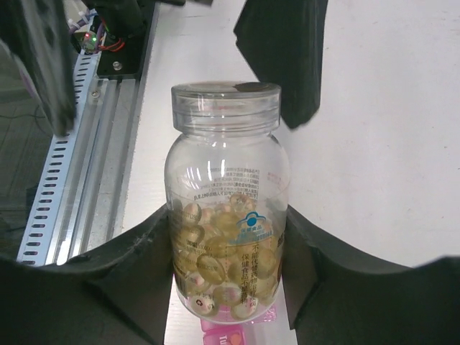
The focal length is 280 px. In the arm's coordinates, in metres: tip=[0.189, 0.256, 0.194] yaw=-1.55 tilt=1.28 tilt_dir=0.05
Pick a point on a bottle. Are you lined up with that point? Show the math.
Bottle: pixel (227, 172)
Spot straight below the gripper: (228, 207)
Gap right in the image ≈ 0.005 m
Gap up in the image ≈ -0.006 m (measured parallel to the ground, though from here the point appears above the landing spot)
Image right, in the arm's axes = (cos(yaw), sin(yaw)) = (cos(-1.55), sin(-1.55)) = (0.021, -1.000)
Image up, in the arm's axes = (-sin(yaw), cos(yaw)) = (1.000, 0.021)
Move = gap right × image right + gap up × image up = 0.005 × (0.021, -1.000) + (-0.006) × (1.000, 0.021) = (-0.006, -0.005) m
Target = tip + move = (0.189, 0.256) + (-0.006, -0.005) = (0.183, 0.251) m
Length of the move = √((-0.006)² + (-0.005)²) = 0.008 m
Lined up (within 0.02 m)? 0.008 < 0.02, so yes
